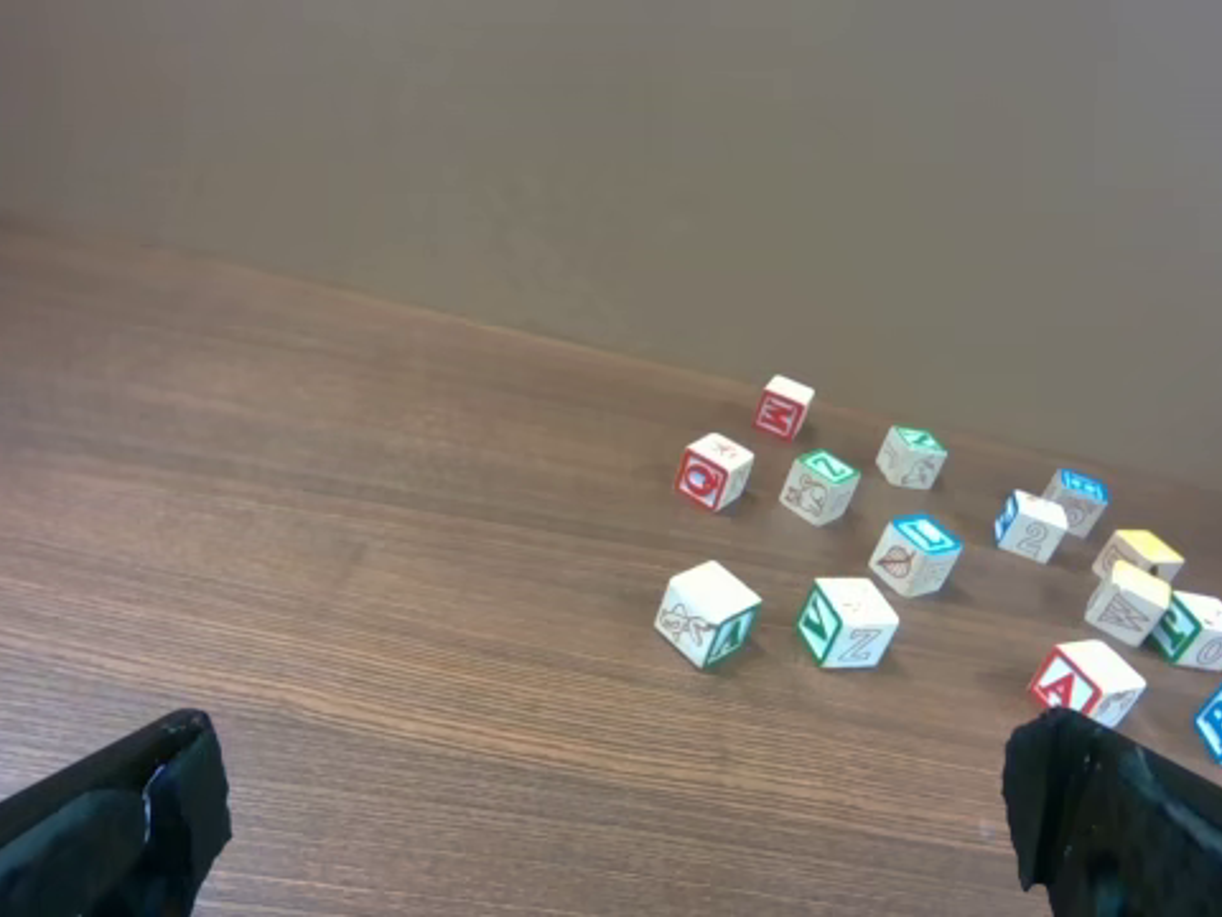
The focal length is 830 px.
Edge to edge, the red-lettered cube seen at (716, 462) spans 3.8 cm.
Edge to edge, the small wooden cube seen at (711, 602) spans 4.2 cm.
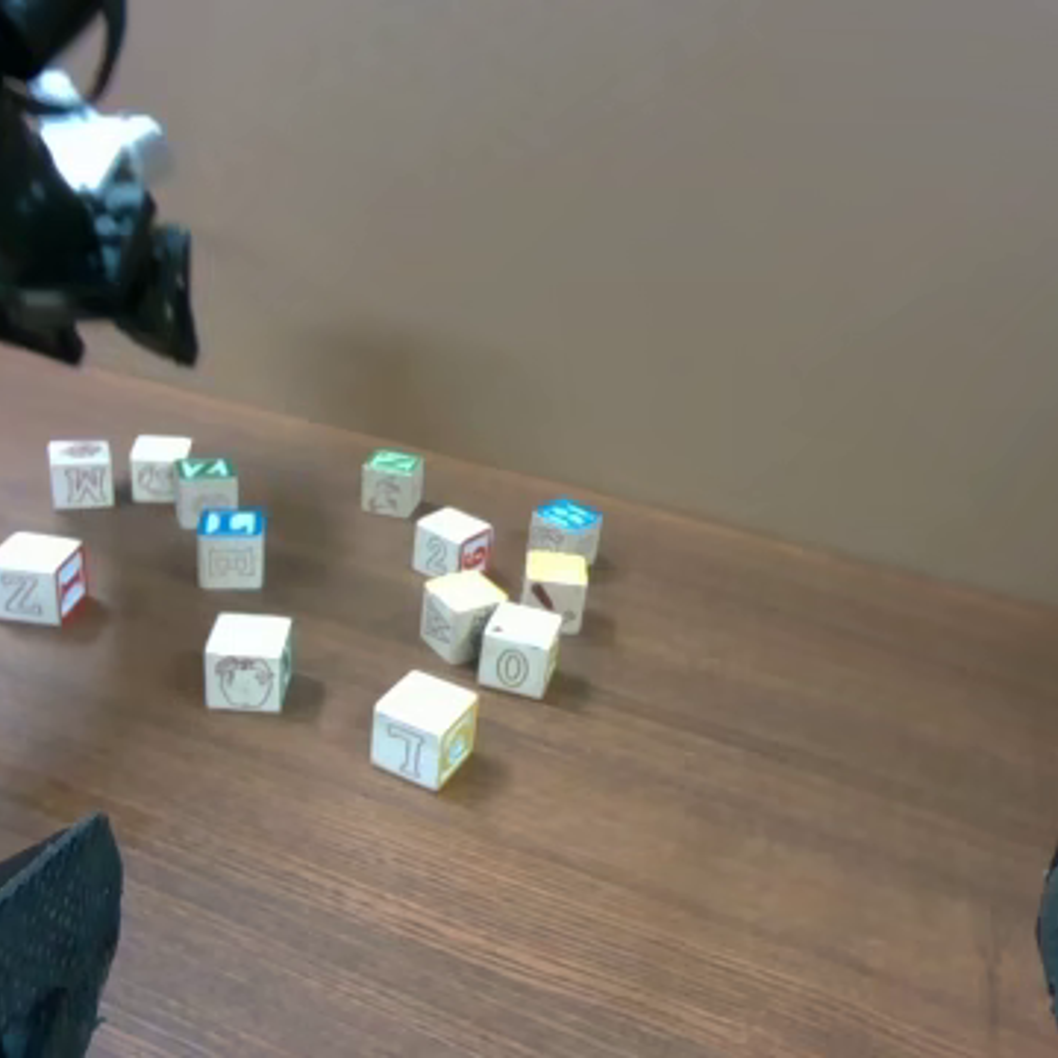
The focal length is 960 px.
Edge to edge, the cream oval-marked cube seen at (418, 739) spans 4.0 cm.
